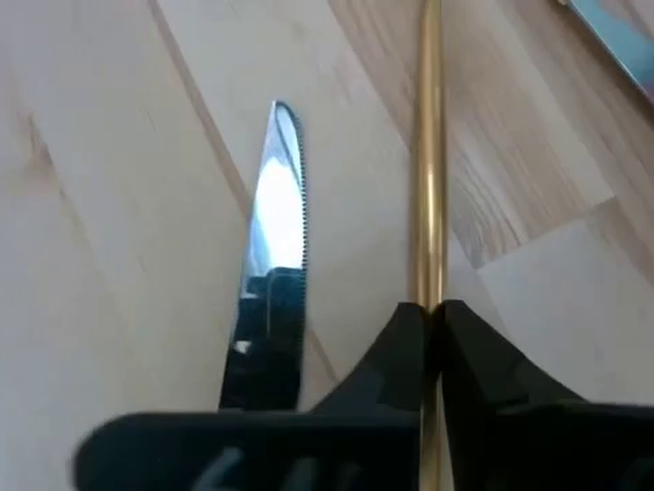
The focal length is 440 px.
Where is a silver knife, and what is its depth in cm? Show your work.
Pixel: (265, 349)
Edges: (246, 254), (306, 264)
Apparent size = sqrt((306 - 246)^2 + (264 - 254)^2) = 61 px
Physical size: about 1.3 cm
Depth = focal length * physical size / apparent size = 440 * 1.3 / 61 = 9.4 cm
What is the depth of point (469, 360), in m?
0.073
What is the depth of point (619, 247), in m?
0.098
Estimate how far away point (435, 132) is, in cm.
9.7
